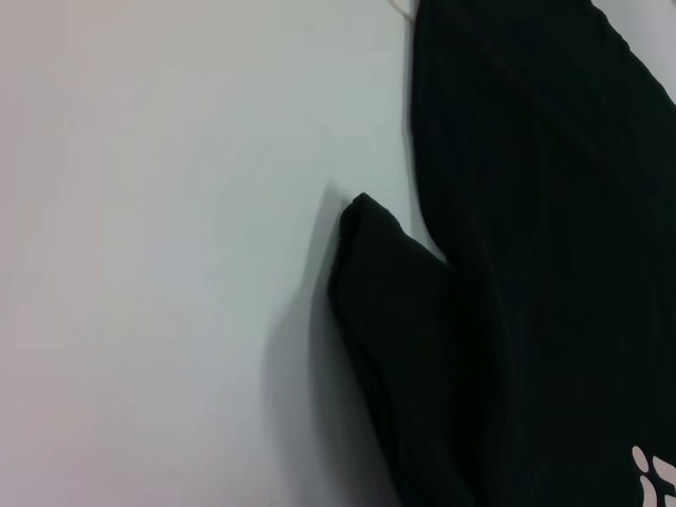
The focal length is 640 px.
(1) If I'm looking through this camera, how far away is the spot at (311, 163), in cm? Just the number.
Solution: 24.3
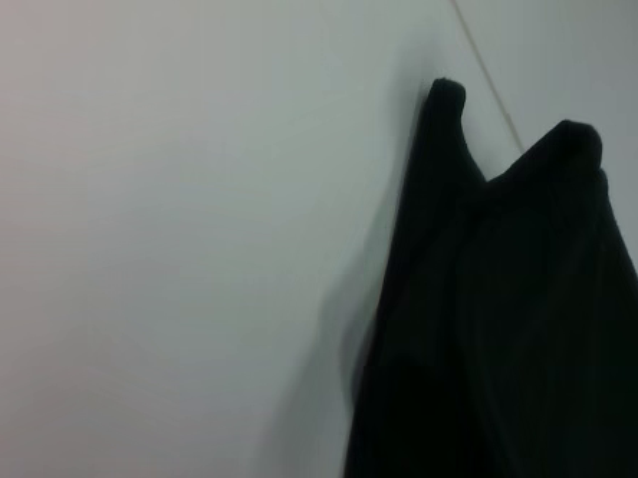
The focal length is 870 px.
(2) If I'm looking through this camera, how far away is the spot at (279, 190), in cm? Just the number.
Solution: 19.6
